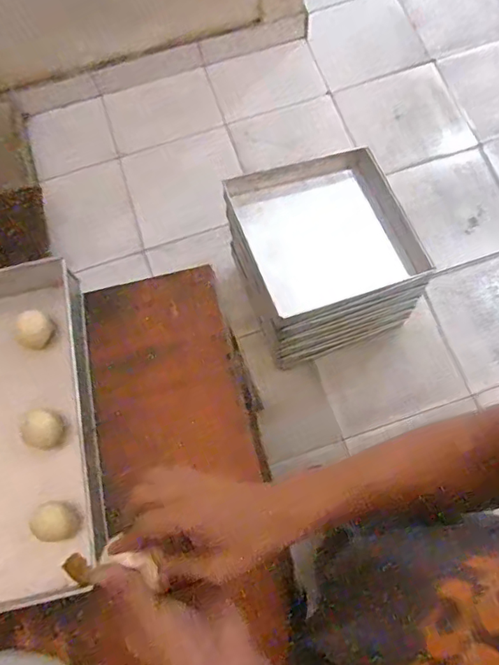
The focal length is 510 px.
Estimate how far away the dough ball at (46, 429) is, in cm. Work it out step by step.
Opposite edges: (19, 430), (67, 430)
Actual size ~ 6.1 cm
Size in the image = 67 - 19 = 48 px
Distance from the camera = focal length * actual size / size in the image = 510 * 6.1 / 48 = 64.8 cm
